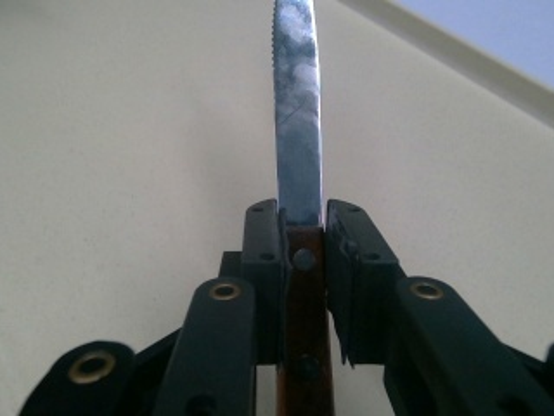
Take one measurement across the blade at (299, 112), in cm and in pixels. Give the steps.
Actual size: about 1.1 cm
Endpoints: (276, 113), (319, 112)
Size in the image = sqrt((319 - 276)^2 + (113 - 112)^2) = 43 px
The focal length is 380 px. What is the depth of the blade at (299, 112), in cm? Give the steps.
Distance = focal length * actual size / size in the image = 380 * 1.1 / 43 = 9.7 cm
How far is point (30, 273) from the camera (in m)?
0.138
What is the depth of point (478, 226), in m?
0.152
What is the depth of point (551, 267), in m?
0.142
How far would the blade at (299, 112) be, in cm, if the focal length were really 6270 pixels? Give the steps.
Distance = focal length * actual size / size in the image = 6270 * 1.1 / 43 = 160.4 cm
